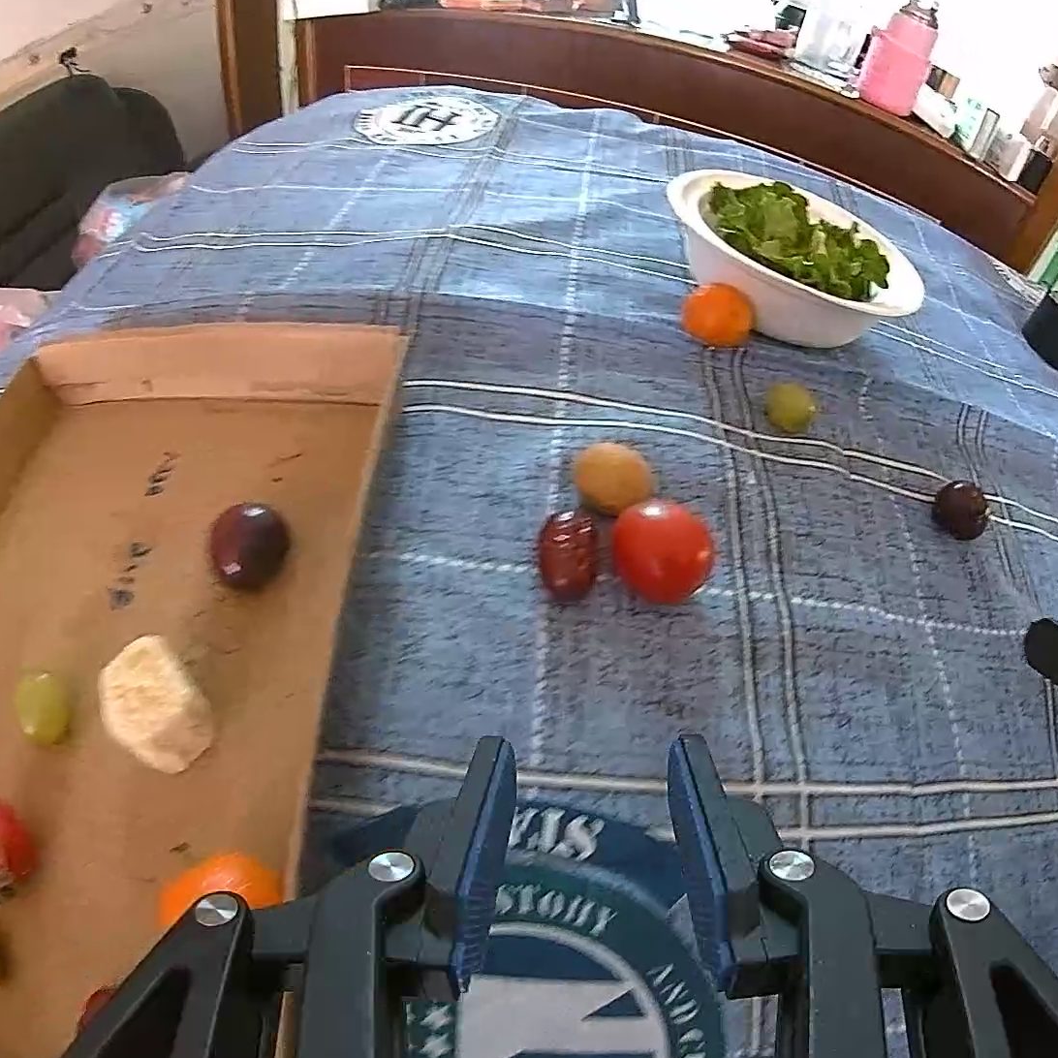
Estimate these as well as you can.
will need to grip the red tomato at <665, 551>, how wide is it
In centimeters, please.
The red tomato at <665, 551>: about 3.4 cm.

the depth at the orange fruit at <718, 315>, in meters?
Looks like 0.256 m.

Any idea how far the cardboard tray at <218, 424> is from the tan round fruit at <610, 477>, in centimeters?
I'd say 16.5 cm.

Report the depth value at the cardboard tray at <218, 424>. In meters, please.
0.207 m.

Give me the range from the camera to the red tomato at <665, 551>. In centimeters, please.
Roughly 18.6 cm from the viewpoint.

